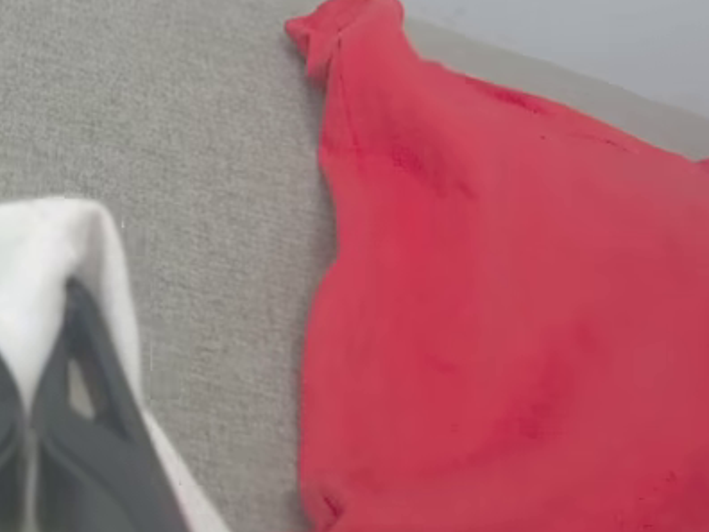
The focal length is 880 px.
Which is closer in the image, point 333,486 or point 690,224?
point 333,486

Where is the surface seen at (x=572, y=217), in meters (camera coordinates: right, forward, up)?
(0.065, 0.310, 0.016)

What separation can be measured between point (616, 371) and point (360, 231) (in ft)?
0.26

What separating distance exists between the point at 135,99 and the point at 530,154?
131mm

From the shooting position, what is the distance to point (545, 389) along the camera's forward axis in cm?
25.9

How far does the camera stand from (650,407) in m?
0.28

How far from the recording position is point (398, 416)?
0.766 ft

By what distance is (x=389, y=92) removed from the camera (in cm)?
30.8

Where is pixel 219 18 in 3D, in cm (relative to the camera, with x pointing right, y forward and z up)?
(-5.2, 35.2, 10.0)

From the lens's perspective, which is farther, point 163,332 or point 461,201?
point 461,201

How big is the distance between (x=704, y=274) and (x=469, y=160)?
0.09m

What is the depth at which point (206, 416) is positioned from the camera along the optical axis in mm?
204

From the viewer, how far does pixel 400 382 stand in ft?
0.79

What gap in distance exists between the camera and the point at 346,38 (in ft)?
1.06

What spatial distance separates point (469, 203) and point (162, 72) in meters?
0.11

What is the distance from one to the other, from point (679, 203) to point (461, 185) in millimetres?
92

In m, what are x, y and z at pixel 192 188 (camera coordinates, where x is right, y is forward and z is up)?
(-0.046, 0.258, 0.023)

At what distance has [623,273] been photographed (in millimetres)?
307

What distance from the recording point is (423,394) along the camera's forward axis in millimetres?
242

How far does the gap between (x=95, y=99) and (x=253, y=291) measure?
0.08 metres

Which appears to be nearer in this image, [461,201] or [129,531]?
[129,531]

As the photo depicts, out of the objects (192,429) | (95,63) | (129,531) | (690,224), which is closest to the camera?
(129,531)

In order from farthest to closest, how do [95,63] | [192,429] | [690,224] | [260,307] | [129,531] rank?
[690,224] → [95,63] → [260,307] → [192,429] → [129,531]
